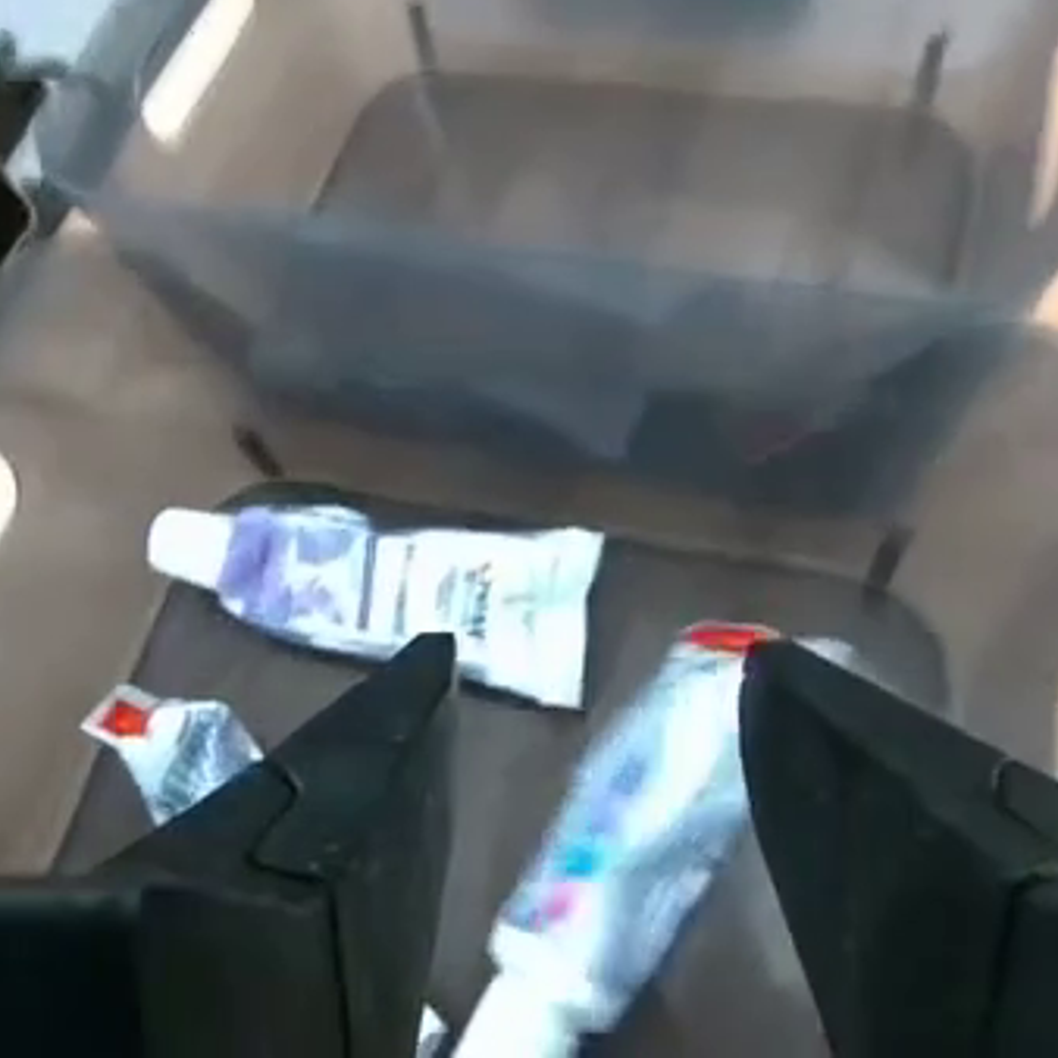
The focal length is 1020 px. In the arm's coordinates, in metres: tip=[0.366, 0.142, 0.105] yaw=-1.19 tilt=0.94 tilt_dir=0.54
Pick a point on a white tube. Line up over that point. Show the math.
White tube: at (624, 809)
Where the gripper would land: (658, 851)
Offset right in the image ≈ -0.006 m
Offset up in the image ≈ 0.007 m
Image right, in the arm's axes = (cos(yaw), sin(yaw)) = (cos(-1.19), sin(-1.19)) = (0.372, -0.928)
Image up, in the arm's axes = (-sin(yaw), cos(yaw)) = (0.928, 0.372)
Move = offset right * image right + offset up * image up = -0.006 * (0.372, -0.928) + 0.007 * (0.928, 0.372) = (0.004, 0.008) m
Target = tip + move = (0.366, 0.142) + (0.004, 0.008) = (0.370, 0.150) m
Distance to move = sqrt(0.004^2 + 0.008^2) = 0.009 m
Lined up before the move (within 0.02 m)? 0.009 < 0.02, so yes
